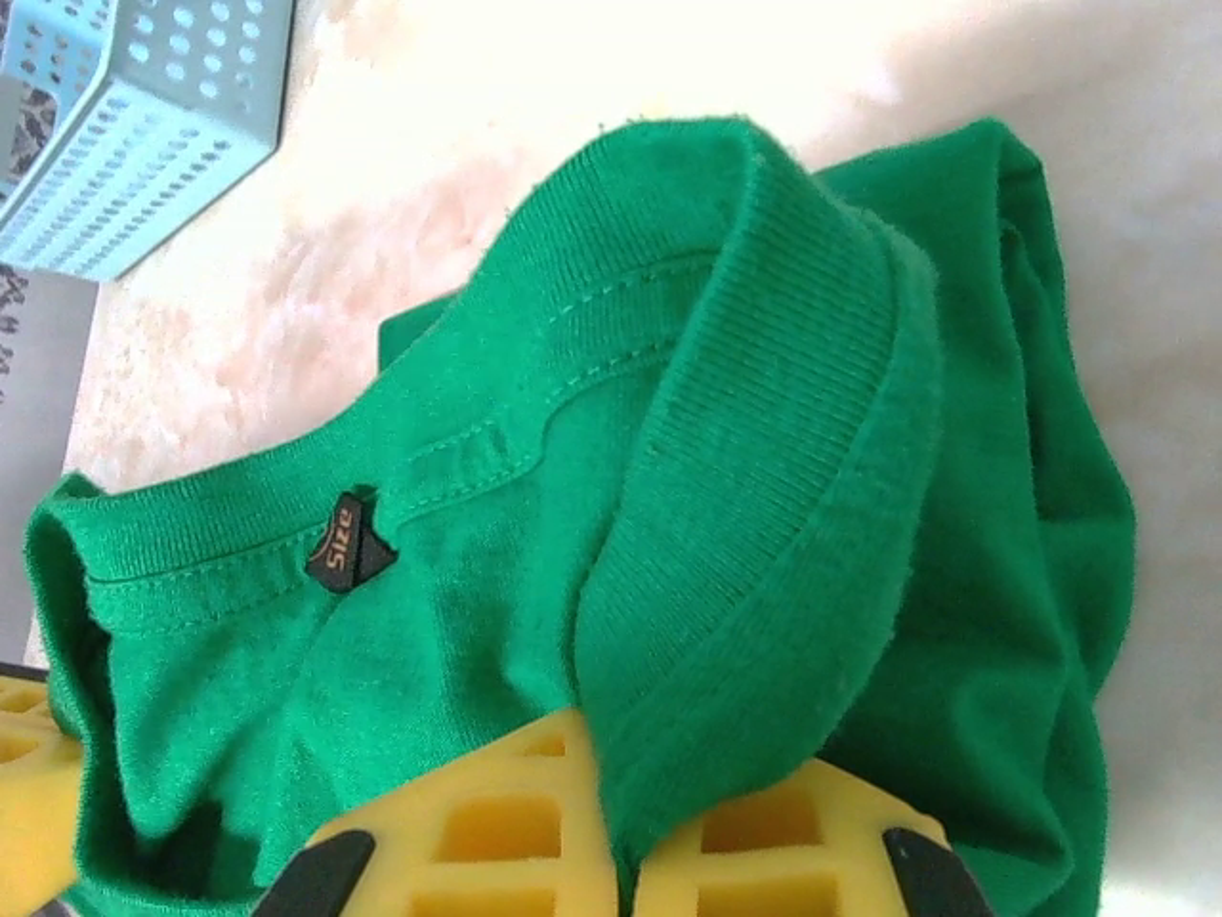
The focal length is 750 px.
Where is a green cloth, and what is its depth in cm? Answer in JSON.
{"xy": [739, 472], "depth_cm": 6.8}
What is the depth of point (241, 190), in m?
0.421
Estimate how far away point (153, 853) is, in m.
0.156
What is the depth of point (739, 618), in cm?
6.6
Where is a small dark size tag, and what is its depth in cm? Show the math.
Position in the image: (350, 554)
Opposite edges: (326, 528), (374, 575)
Span in the image = sqrt((374 - 326)^2 + (575 - 528)^2) = 67 px
Actual span ≈ 1.1 cm
Distance from the camera = focal length * actual span / span in the image = 750 * 1.1 / 67 = 12.3 cm
